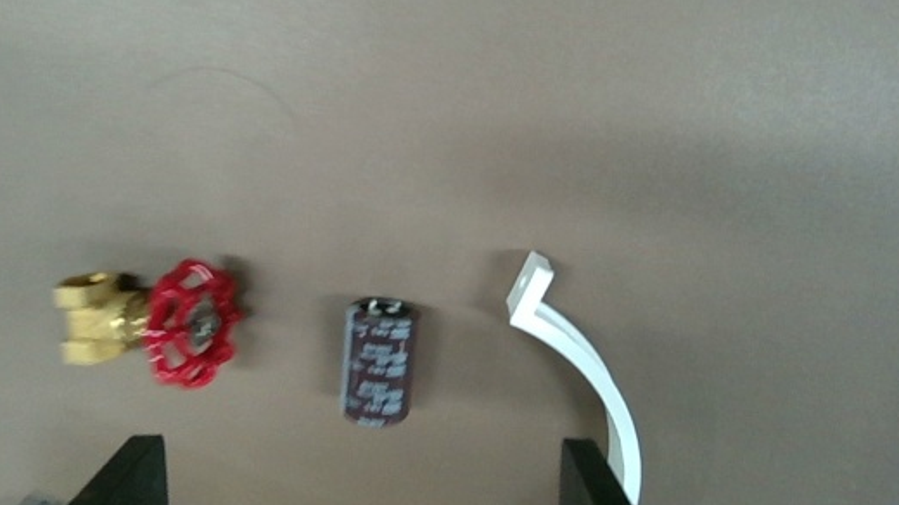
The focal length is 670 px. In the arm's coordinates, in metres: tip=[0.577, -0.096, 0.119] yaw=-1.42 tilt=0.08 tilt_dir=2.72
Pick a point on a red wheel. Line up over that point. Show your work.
Red wheel: at (177, 322)
Spot straight below the gripper: (390, 337)
Error right in the picture ~ -0.080 m
Error up in the picture ~ 0.010 m
Picture right, in the arm's axes = (cos(yaw), sin(yaw)) = (cos(-1.42), sin(-1.42)) = (0.150, -0.989)
Picture up, in the arm's axes = (-sin(yaw), cos(yaw)) = (0.989, 0.150)
Move = error right * picture right + error up * picture up = -0.080 * (0.150, -0.989) + 0.010 * (0.989, 0.150) = (-0.002, 0.081) m
New position = tip + move = (0.577, -0.096) + (-0.002, 0.081) = (0.575, -0.015) m
Length of the move = sqrt((-0.002)**2 + 0.081**2) = 0.081 m
Lined up already (within 0.02 m)? 0.081 >= 0.02, so no
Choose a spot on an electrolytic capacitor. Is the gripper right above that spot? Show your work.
Electrolytic capacitor: at (384, 364)
Spot straight below the gripper: (390, 337)
Error right in the picture ~ -0.003 m
Error up in the picture ~ -0.012 m
Picture right, in the arm's axes = (cos(yaw), sin(yaw)) = (cos(-1.42), sin(-1.42)) = (0.150, -0.989)
Picture up, in the arm's axes = (-sin(yaw), cos(yaw)) = (0.989, 0.150)
Move = error right * picture right + error up * picture up = -0.003 * (0.150, -0.989) + (-0.012) * (0.989, 0.150) = (-0.012, 0.001) m
New position = tip + move = (0.577, -0.096) + (-0.012, 0.001) = (0.565, -0.095) m
Length of the move = sqrt((-0.012)**2 + 0.001**2) = 0.012 m
Lined up (within 0.02 m)? 0.012 < 0.02, so yes
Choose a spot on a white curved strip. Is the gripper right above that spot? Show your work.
White curved strip: at (593, 379)
Spot straight below the gripper: (390, 337)
Error right in the picture ~ 0.081 m
Error up in the picture ~ -0.018 m
Picture right, in the arm's axes = (cos(yaw), sin(yaw)) = (cos(-1.42), sin(-1.42)) = (0.150, -0.989)
Picture up, in the arm's axes = (-sin(yaw), cos(yaw)) = (0.989, 0.150)
Move = error right * picture right + error up * picture up = 0.081 * (0.150, -0.989) + (-0.018) * (0.989, 0.150) = (-0.006, -0.083) m
New position = tip + move = (0.577, -0.096) + (-0.006, -0.083) = (0.571, -0.179) m
Length of the move = sqrt((-0.006)**2 + (-0.083)**2) = 0.083 m
Lined up (within 0.02 m)? 0.083 >= 0.02, so no
